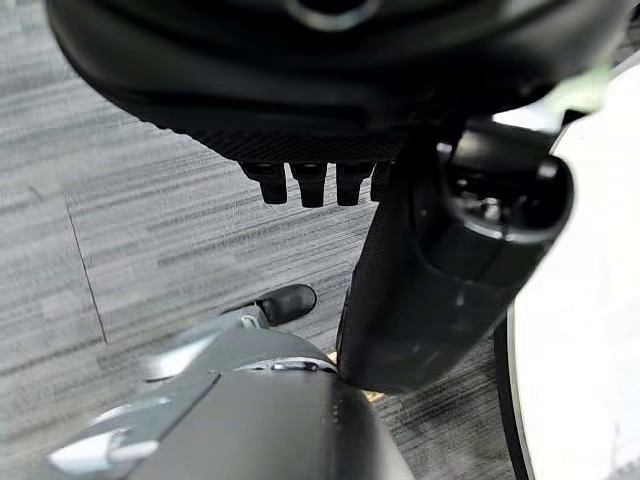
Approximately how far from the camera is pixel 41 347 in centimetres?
54.1

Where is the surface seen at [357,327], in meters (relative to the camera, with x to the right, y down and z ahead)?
(0.005, 0.018, 0.072)

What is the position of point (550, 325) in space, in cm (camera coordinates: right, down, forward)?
(19.2, 6.5, 27.4)

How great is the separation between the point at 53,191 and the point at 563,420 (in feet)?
2.801

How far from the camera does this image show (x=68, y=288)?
0.561 meters

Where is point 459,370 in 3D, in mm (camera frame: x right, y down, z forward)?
(264, 253, 657)

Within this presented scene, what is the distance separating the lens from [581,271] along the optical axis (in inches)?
11.37

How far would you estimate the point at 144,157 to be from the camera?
0.618m

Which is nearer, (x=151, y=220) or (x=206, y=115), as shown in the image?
(x=206, y=115)

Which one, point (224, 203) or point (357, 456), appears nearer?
point (357, 456)

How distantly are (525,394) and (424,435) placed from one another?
0.446 meters

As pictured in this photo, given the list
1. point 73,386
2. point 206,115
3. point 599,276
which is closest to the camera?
point 206,115

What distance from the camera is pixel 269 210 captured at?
0.638 m

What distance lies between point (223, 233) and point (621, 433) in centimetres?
63.0

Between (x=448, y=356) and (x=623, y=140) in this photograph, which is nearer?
(x=448, y=356)

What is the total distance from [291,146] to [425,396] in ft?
2.227

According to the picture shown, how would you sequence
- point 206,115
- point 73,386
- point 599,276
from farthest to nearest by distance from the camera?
point 73,386 > point 599,276 > point 206,115

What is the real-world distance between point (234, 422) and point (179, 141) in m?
0.690

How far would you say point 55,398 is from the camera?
1.749ft

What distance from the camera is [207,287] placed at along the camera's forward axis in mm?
594

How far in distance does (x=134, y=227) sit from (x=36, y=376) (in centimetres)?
31.2

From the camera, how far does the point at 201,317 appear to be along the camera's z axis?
585 millimetres

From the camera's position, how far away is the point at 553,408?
0.855 feet
